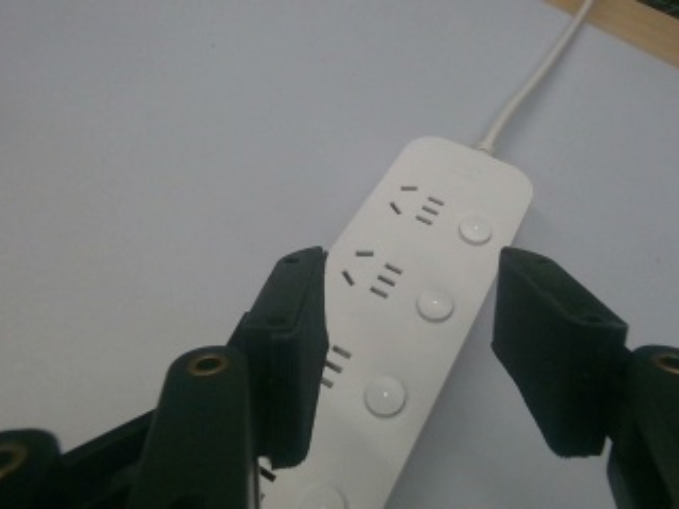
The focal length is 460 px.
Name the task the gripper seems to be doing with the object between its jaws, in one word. Grasping
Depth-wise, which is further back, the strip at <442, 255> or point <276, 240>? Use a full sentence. Checking the strip at <442, 255> against point <276, 240>, the farther from the camera turns out to be point <276, 240>.
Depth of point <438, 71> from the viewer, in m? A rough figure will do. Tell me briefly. The camera's distance to point <438, 71> comes out to 0.31 m.
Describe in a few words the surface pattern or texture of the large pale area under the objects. plain, with no pattern
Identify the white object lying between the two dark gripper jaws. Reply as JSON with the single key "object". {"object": "power strip"}
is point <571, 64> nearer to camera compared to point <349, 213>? no
